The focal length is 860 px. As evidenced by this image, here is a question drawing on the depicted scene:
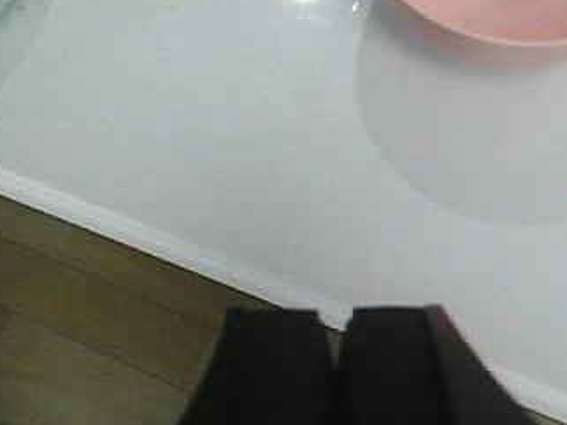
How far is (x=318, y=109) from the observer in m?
0.373

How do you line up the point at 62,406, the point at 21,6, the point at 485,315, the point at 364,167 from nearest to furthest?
the point at 485,315
the point at 364,167
the point at 21,6
the point at 62,406

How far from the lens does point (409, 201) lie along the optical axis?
35.7cm

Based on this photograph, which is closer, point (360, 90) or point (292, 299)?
point (292, 299)

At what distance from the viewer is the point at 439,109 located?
14.60 inches

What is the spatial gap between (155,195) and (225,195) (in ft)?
0.096

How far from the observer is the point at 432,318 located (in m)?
0.107

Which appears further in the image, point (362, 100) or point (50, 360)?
point (50, 360)

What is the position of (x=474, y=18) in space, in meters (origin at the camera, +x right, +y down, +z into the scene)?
(0.085, -0.086, 0.374)

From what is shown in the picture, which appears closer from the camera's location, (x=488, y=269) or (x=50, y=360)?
(x=488, y=269)

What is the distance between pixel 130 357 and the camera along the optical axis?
44.92 inches

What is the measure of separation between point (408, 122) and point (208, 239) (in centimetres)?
9.9

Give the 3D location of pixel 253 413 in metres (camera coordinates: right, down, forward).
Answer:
(-0.003, 0.020, 0.089)

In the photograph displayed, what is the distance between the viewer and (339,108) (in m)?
0.373

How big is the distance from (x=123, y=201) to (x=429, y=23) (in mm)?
144

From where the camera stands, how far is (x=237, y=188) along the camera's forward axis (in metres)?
0.362

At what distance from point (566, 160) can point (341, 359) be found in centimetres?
28.4

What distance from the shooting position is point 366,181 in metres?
0.361

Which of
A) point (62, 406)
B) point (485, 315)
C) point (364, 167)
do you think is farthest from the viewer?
point (62, 406)

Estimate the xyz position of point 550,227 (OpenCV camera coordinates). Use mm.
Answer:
(109, 6, 351)

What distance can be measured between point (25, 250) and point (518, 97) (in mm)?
944

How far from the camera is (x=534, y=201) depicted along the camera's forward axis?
0.355 m

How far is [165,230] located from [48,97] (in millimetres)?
82
